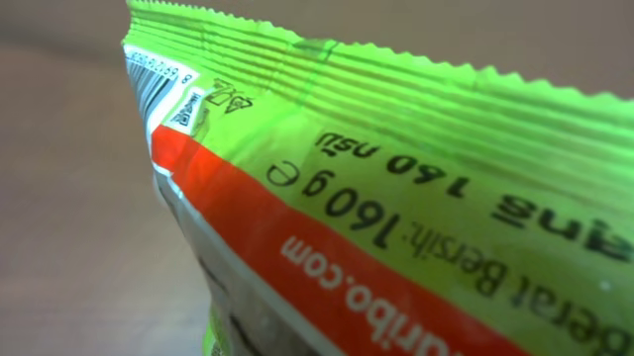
What's the depth to pixel (160, 291)? (in cm)
Answer: Approximately 29.3 centimeters
What's the depth to pixel (107, 244)? (in cm)
Answer: Approximately 30.3 centimeters
What's the depth to pixel (126, 172)? (in cm)
Answer: Approximately 33.4 centimeters
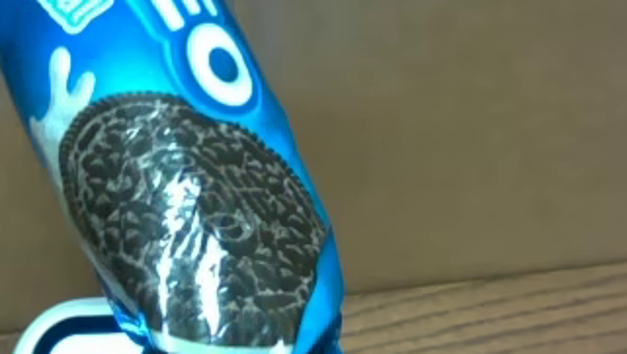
What's the depth to pixel (73, 175)? (in cm)
Answer: Approximately 8.9 centimeters
What's the depth to pixel (278, 231)? (in cm)
Answer: Approximately 8.7 centimeters
What's the depth to pixel (530, 204)? (in cm)
Answer: Approximately 34.5 centimeters
